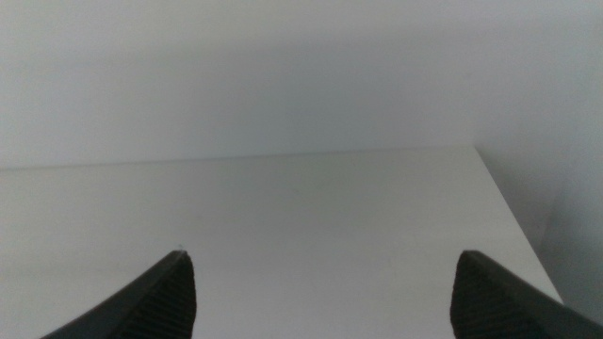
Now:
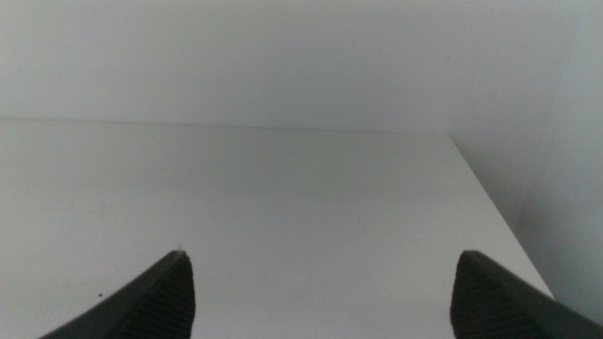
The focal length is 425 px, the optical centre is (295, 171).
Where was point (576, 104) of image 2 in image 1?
out of view
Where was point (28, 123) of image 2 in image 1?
[69, 170]
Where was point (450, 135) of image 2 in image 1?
[479, 144]
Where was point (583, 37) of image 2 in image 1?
out of view
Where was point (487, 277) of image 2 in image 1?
on the gripper
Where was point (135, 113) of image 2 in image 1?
[166, 151]
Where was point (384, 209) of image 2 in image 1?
[417, 245]
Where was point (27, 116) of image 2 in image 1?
[67, 162]
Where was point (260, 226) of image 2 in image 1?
[299, 276]
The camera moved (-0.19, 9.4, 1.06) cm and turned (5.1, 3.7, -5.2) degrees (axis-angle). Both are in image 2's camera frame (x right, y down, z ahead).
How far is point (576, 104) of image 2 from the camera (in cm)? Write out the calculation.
Match in image 1: out of view, so can't triangulate
Depth: about 55.1 cm
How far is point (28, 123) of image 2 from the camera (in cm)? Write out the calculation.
Match in image 1: (69, 170)
Lens distortion: small
Without the rotation = (69, 170) rotated by (-5.1, -3.7, 5.2) degrees = (31, 186)
Disparity in y = 186 - 123 = 63 px
Pixels from centre = 186 - 171 = 15 px
Depth = (focal length * move down - pixels from centre * move ahead) / disparity = (425 * 9.4 - 15 * 1.06) / 63 = (3995 - 15.9) / 63 = 3979.1 / 63 = 63.2 cm
